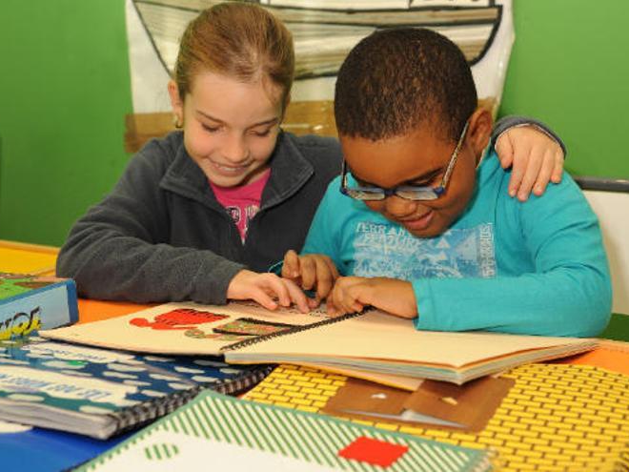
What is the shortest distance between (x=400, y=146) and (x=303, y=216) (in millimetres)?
533

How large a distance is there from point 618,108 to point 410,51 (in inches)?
46.6

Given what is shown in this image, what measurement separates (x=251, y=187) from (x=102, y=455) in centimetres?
95

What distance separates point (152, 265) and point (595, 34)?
1341 mm

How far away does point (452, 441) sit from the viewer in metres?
0.63

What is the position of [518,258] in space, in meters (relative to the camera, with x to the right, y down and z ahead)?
(0.26, 0.03, 1.12)

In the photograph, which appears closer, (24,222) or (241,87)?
(241,87)

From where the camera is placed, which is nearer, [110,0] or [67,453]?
[67,453]

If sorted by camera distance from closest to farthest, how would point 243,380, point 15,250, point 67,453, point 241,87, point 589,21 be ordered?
point 67,453, point 243,380, point 241,87, point 15,250, point 589,21

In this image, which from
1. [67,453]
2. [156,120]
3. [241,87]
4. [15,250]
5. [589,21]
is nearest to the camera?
[67,453]

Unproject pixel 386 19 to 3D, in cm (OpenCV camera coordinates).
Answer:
(18, -55, 223)

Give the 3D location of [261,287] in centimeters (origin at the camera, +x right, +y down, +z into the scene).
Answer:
(-6, 6, 106)

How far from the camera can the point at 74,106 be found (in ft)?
9.41

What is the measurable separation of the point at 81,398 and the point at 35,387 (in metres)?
0.05

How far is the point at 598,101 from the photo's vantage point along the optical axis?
2.06 m

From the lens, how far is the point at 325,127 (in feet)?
7.74

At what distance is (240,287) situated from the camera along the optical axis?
1057 mm

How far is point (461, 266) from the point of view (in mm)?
1147

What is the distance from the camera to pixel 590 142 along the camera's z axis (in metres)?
2.07

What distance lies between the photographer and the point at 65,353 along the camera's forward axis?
2.83ft

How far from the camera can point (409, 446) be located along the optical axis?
580mm

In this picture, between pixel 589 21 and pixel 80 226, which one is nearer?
pixel 80 226

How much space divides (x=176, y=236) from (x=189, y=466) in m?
0.97
